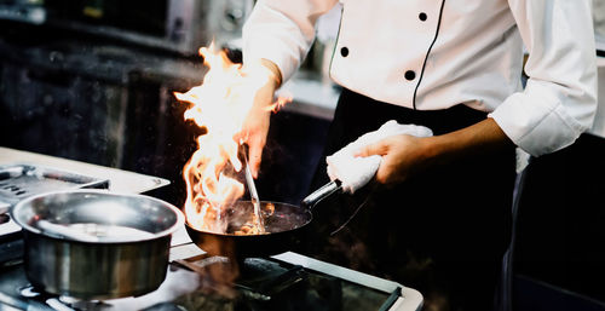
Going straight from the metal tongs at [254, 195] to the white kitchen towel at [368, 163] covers 0.2 metres.
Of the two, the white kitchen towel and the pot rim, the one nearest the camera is the pot rim.
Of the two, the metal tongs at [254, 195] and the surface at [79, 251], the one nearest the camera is the surface at [79, 251].
